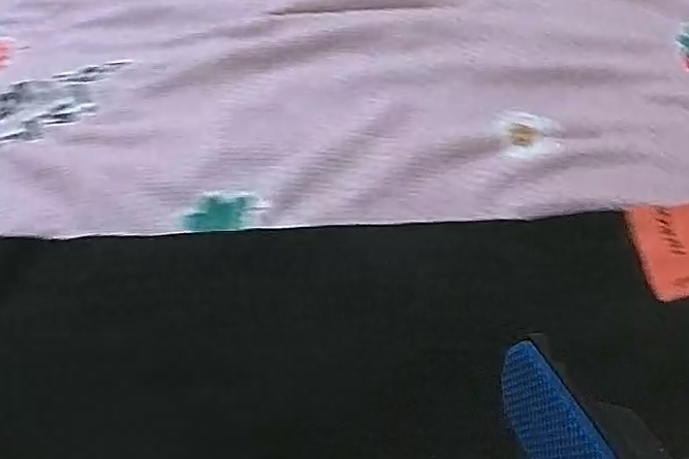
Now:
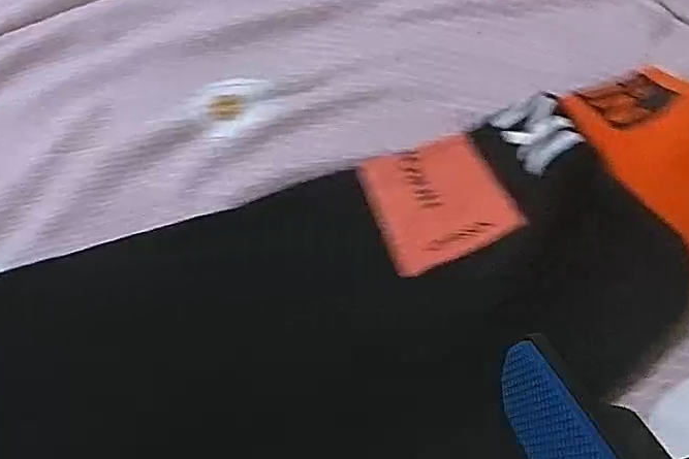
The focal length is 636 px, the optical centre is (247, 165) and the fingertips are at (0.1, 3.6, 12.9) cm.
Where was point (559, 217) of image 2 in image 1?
out of view
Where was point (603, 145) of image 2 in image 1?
out of view
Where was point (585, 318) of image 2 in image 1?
out of view
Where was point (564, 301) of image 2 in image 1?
out of view
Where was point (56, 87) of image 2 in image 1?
[361, 76]
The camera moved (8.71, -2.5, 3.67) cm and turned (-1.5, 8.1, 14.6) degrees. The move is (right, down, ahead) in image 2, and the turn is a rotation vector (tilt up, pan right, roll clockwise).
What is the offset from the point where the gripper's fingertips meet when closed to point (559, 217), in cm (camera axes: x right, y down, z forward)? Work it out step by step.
Match in image 1: out of view, so can't triangulate
Depth ≈ 17.4 cm
Right of the camera ≈ 9.4 cm
Down from the camera ≈ 1.6 cm
From the fingertips = (right, down, depth) − fingertips = (9.4, 1.6, 17.4) − (0.1, 3.6, 12.9) = (9.3, -2.0, 4.5) cm
Between the fingers? no
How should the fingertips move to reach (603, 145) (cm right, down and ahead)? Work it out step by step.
Match in image 1: out of view, so can't triangulate
Depth ≈ 18.0 cm
Right of the camera ≈ 11.4 cm
Down from the camera ≈ -0.6 cm
From the fingertips = (right, down, depth) − fingertips = (11.4, -0.6, 18.0) − (0.1, 3.6, 12.9) = (11.3, -4.2, 5.1) cm
Between the fingers? no
